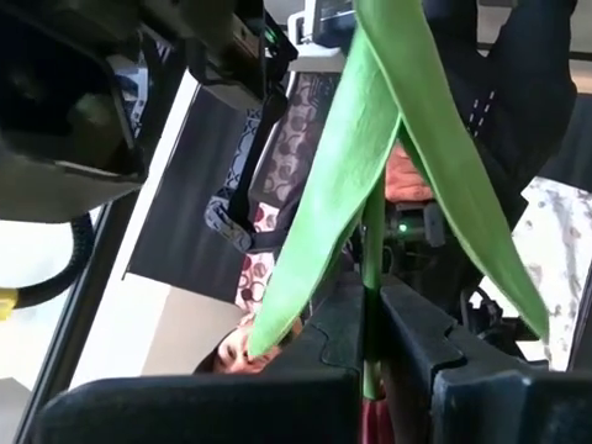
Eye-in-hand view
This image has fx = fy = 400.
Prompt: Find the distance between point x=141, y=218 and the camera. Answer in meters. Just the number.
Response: 2.674

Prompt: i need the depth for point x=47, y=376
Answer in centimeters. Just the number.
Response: 59.2

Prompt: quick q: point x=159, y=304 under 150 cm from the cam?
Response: No.

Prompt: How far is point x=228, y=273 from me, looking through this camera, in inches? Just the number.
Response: 99.1

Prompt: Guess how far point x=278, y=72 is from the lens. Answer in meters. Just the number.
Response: 0.847

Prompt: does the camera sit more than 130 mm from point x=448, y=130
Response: No.

